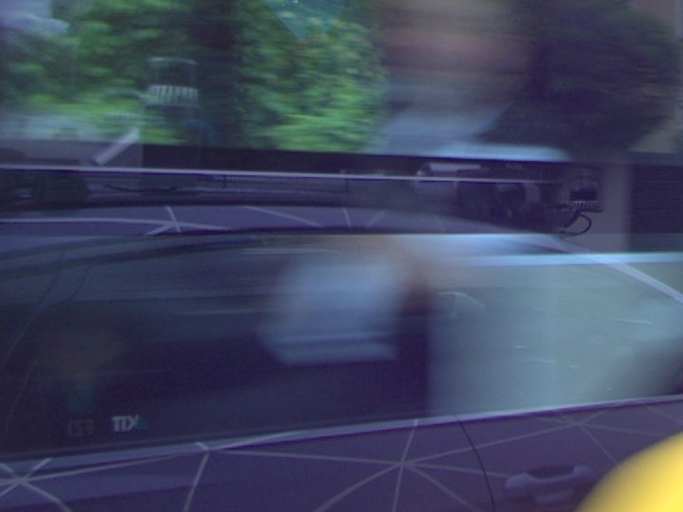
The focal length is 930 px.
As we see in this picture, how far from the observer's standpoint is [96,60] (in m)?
1.16

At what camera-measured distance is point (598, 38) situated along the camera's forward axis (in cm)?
145

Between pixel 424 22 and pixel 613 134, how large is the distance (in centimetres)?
42

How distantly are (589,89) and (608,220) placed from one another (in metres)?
0.34

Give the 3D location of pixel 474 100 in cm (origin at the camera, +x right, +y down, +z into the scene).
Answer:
(23, -26, 163)

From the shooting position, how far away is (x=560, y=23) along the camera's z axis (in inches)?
55.2

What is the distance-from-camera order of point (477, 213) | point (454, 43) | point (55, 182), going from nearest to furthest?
point (55, 182)
point (477, 213)
point (454, 43)

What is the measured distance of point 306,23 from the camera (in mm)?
1274

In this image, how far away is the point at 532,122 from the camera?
1361mm

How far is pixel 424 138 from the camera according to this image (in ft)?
5.13

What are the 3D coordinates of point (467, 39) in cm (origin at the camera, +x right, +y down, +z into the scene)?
(22, -37, 163)

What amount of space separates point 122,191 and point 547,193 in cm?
60

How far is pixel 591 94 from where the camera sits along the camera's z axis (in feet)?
4.98

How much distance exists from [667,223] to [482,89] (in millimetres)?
519

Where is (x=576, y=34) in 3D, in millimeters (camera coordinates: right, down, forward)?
(379, -347, 1458)

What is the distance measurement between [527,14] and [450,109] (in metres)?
0.48

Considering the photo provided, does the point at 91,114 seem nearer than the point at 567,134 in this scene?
Yes

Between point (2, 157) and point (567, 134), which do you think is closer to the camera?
point (2, 157)

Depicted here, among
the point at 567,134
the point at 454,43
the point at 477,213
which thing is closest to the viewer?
the point at 477,213

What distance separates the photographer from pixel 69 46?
3.64ft

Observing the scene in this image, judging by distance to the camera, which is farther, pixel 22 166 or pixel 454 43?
pixel 454 43

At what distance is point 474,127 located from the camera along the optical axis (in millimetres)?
1489

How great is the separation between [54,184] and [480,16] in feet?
2.06
